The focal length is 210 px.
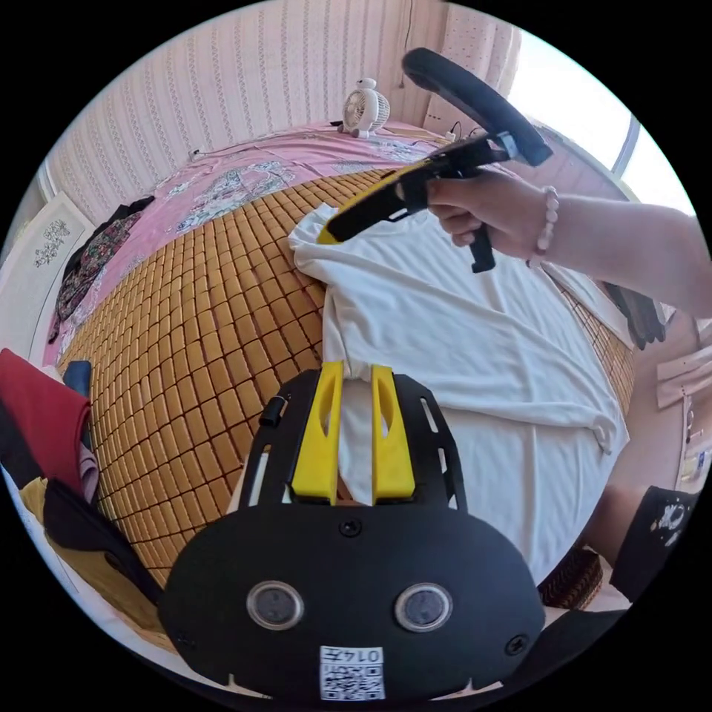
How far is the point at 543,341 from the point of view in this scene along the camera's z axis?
9.24 inches

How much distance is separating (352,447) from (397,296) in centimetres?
18.2

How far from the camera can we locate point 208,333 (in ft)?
0.731

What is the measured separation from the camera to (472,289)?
0.857 feet

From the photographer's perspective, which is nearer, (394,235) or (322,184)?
(394,235)

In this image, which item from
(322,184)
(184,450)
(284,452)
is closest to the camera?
(284,452)

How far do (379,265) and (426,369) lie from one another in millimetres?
154

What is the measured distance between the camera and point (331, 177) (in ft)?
1.253

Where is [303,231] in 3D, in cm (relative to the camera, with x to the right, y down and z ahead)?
(-8.4, -20.1, 27.7)

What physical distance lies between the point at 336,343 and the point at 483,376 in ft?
0.566

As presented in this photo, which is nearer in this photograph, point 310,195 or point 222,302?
point 222,302

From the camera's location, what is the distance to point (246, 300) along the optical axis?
243 millimetres

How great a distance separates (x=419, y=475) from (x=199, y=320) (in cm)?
30.2

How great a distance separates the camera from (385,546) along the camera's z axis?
4.1cm

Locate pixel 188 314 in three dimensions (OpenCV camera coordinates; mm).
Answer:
(-238, -67, 232)

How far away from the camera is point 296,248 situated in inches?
10.45

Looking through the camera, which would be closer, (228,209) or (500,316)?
(500,316)

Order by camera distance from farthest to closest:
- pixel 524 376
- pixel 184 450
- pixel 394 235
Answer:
pixel 394 235 → pixel 524 376 → pixel 184 450

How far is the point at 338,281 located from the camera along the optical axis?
0.254 m

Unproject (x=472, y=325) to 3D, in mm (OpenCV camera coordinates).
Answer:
(143, -46, 240)

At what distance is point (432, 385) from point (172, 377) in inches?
12.25

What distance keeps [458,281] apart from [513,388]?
162mm

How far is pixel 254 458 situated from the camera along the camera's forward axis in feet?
0.220
